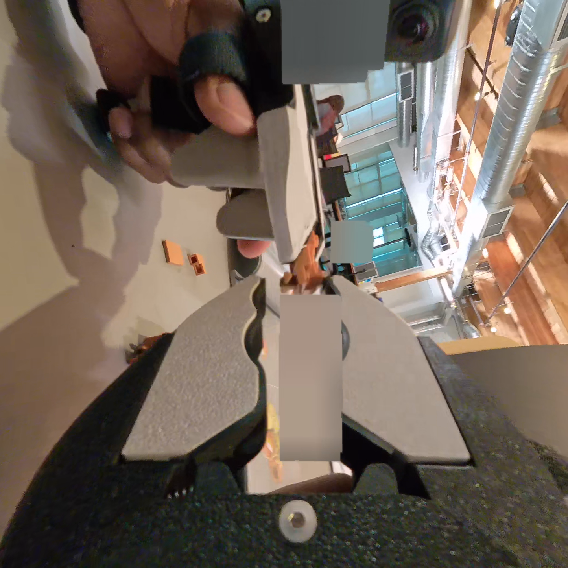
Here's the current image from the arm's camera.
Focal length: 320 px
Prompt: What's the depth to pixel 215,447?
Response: Roughly 6.4 centimetres.

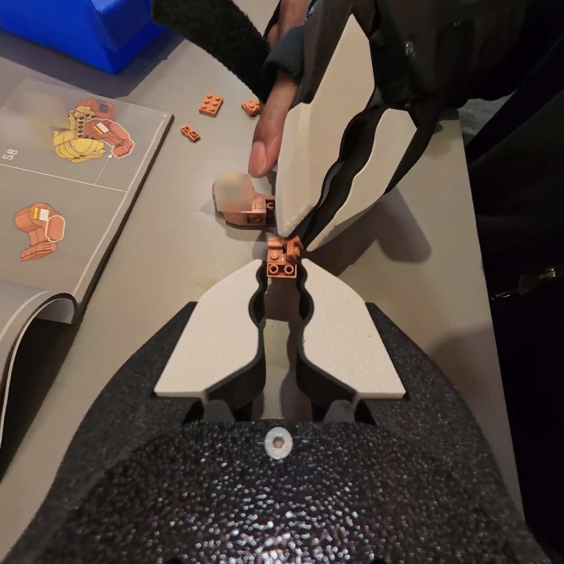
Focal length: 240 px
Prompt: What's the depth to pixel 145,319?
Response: Roughly 15.8 centimetres.

